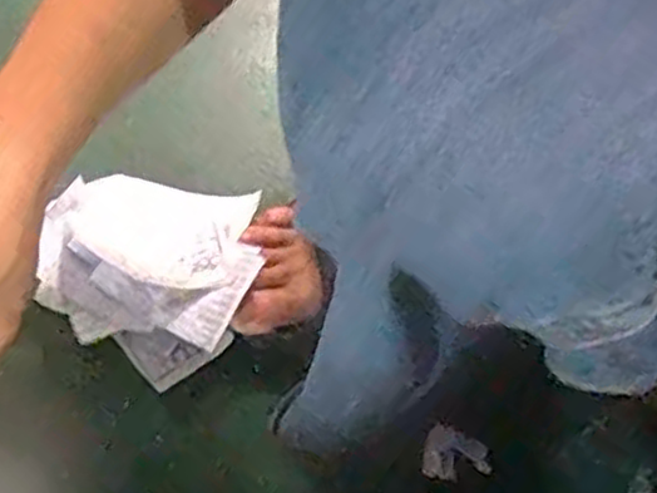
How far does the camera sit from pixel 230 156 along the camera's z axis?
60.7 centimetres

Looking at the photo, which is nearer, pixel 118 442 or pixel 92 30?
pixel 92 30

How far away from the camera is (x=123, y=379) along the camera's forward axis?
53.1 cm

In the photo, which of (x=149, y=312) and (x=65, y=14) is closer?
(x=65, y=14)

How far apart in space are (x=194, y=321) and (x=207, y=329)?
0.011m

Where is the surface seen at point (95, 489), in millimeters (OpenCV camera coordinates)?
(-135, 142, 508)

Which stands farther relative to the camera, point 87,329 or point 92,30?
point 87,329

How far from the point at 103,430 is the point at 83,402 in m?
0.021

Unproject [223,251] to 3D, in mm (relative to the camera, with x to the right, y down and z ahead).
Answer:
(-65, 3, 546)

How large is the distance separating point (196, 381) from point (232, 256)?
0.266ft

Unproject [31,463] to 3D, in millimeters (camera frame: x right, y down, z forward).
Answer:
(-172, 127, 504)

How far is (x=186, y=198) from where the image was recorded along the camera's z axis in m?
0.559

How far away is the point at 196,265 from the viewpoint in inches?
21.12

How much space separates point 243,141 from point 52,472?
25.2cm

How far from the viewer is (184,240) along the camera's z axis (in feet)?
1.778

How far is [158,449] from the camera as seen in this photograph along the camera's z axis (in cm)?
52.4

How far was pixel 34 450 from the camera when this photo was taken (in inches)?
19.94

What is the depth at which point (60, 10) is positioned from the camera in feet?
1.184

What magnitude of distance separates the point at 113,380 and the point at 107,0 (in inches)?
9.91

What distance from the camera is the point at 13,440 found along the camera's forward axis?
1.662 ft

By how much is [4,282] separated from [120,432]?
196 millimetres
